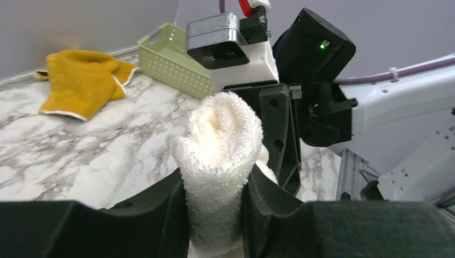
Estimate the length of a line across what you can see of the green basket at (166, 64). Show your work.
Physical size: about 20.9 cm
Edges: (152, 31), (188, 94)
Size in the image = sqrt((188 - 152)^2 + (94 - 31)^2) = 73 px
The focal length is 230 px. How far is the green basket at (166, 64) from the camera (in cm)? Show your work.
Depth = focal length * physical size / size in the image = 230 * 20.9 / 73 = 65.8 cm
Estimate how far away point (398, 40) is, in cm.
58.4
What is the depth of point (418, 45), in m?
0.572
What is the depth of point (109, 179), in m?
0.405
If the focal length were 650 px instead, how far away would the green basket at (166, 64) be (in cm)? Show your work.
Depth = focal length * physical size / size in the image = 650 * 20.9 / 73 = 186.1 cm
